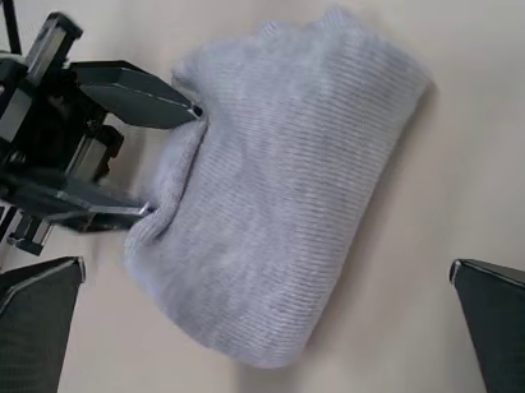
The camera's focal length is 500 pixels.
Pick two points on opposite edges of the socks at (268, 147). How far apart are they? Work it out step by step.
True span ≈ 10.5 cm
Endpoints: (182, 330), (334, 10)
Apparent span = √((334 - 182)² + (330 - 10)²) = 354 px
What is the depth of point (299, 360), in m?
0.141
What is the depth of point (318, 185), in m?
0.127
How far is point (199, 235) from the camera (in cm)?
16.5
